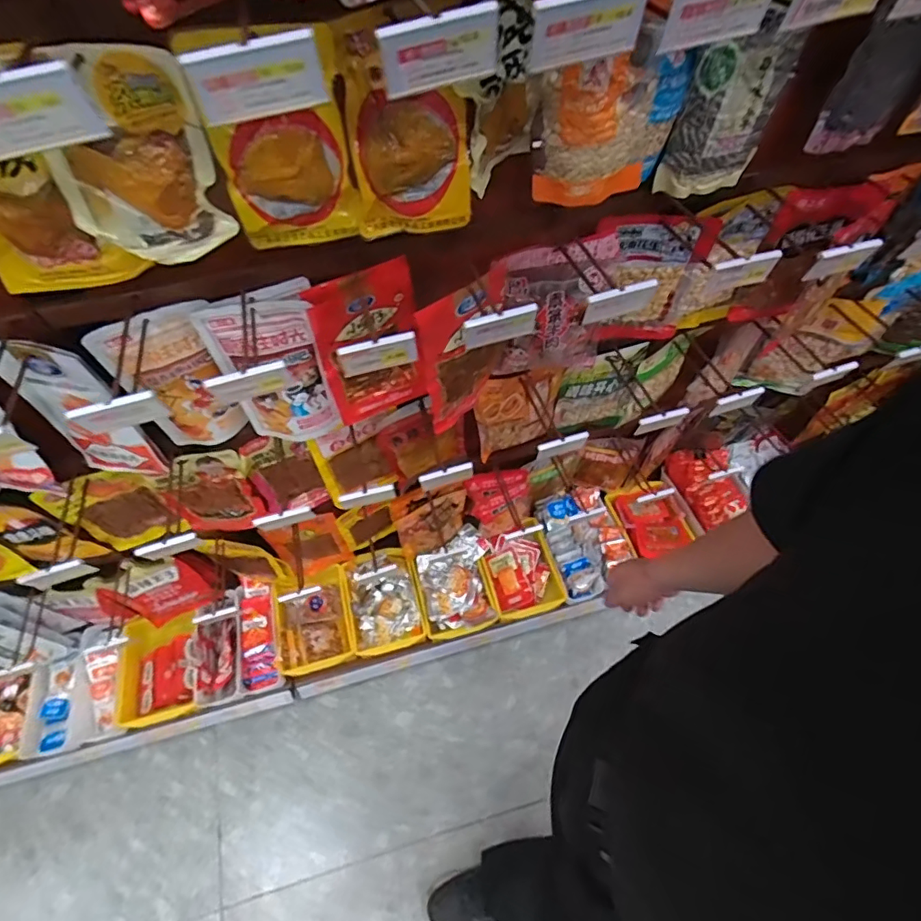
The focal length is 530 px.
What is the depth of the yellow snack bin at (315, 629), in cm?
132.7
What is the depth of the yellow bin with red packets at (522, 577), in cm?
139.0
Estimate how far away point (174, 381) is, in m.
0.73
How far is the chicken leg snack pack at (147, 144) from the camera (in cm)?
50.3
